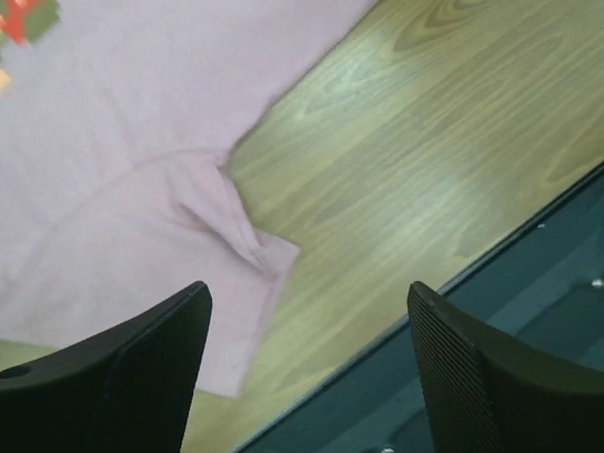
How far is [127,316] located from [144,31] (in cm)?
21.5

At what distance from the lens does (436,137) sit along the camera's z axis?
362 mm

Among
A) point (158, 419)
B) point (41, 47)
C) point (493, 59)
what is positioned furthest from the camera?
point (493, 59)

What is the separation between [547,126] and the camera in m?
0.37

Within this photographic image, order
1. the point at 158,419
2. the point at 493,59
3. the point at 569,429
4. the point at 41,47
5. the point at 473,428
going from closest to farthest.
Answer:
1. the point at 569,429
2. the point at 473,428
3. the point at 158,419
4. the point at 41,47
5. the point at 493,59

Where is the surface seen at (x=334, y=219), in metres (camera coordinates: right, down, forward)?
(0.027, -0.006, 0.353)

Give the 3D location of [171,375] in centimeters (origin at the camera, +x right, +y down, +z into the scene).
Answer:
(-3.3, 3.8, 11.0)

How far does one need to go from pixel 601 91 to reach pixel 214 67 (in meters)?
0.34

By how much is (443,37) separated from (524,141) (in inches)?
4.49

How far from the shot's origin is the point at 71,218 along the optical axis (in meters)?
0.33

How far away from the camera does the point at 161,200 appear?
13.24 inches

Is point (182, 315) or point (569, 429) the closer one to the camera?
point (569, 429)

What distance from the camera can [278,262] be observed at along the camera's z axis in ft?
1.13

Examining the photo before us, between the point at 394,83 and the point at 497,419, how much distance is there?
328 mm

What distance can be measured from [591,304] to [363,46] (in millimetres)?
308

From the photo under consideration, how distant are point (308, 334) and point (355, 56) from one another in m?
0.23

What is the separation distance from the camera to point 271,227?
0.35m

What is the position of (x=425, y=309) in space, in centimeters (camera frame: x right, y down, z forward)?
(3.4, 2.3, 11.8)

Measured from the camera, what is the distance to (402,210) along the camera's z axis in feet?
1.18

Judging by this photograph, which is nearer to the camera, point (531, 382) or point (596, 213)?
point (531, 382)

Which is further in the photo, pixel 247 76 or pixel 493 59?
pixel 493 59

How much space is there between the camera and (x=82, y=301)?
13.10 inches

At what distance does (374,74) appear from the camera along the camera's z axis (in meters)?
0.35
